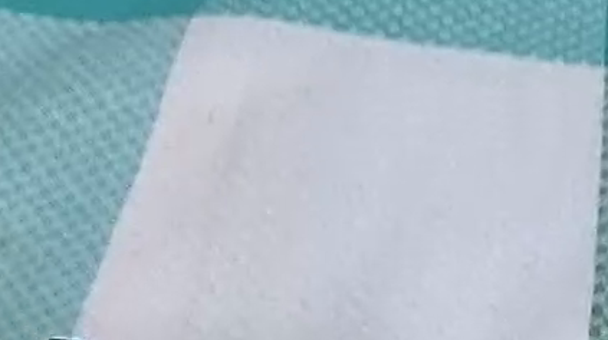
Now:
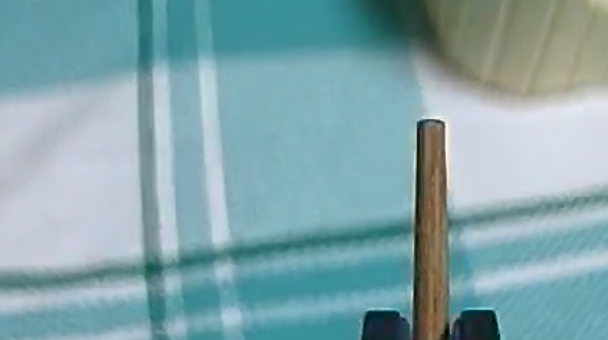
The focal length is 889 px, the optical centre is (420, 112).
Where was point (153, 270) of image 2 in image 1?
out of view
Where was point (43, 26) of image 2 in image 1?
out of view
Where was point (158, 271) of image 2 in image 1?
out of view
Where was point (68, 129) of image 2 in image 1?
out of view
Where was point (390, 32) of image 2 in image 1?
out of view
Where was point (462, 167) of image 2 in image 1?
out of view
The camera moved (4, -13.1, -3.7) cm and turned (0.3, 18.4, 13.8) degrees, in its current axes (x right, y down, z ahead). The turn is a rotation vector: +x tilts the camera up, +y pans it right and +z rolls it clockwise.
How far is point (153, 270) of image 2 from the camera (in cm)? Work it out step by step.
Same point in image 1: out of view, so can't triangulate
Depth by eye: about 25.8 cm
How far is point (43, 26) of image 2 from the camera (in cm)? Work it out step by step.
Same point in image 1: out of view, so can't triangulate
Depth by eye: about 31.3 cm
